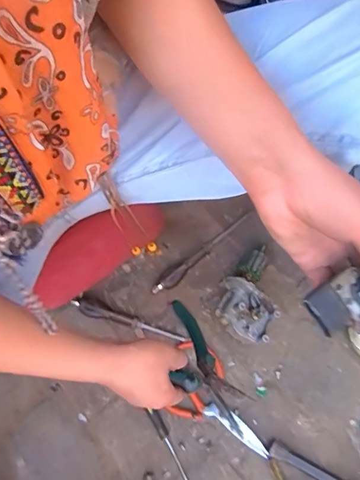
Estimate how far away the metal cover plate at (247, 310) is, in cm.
66.3
